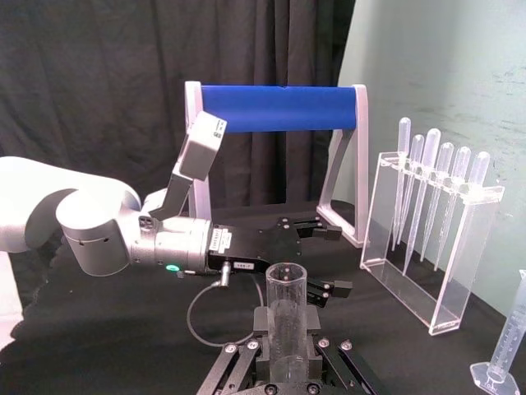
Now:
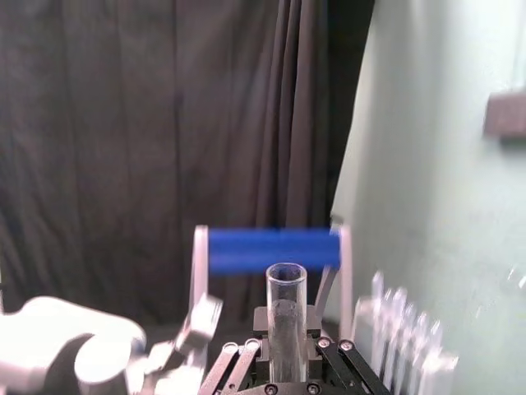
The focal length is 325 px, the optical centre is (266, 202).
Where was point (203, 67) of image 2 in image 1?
out of view
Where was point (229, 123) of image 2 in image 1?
[220, 45]
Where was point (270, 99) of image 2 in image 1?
[265, 13]
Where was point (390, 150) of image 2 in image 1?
[396, 70]
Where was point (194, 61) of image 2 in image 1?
out of view
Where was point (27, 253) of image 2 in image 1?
hidden
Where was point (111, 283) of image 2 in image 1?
hidden
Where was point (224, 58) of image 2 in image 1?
out of view
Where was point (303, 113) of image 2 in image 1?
[303, 24]
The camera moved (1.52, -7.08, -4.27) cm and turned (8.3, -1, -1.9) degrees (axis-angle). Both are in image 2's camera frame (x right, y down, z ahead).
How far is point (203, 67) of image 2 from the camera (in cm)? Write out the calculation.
Same point in image 1: out of view, so can't triangulate
Estimated depth ≈ 108.4 cm
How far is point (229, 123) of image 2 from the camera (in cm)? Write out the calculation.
Same point in image 1: (220, 45)
Lens distortion: small
With the camera's turn undone = (220, 45) rotated by (-8.3, 1, 1.9) degrees = (232, 99)
Disparity in y = 99 − 123 = -24 px
Pixels from centre = 99 − 202 = -103 px
Depth = (focal length × move down − pixels from centre × move ahead) ÷ disparity = (325 × (-7.08) − (-103) × (-4.27)) ÷ (-24) = (-2301 − 439.81) ÷ (-24) = -2740.81 ÷ (-24) = 114.2 cm
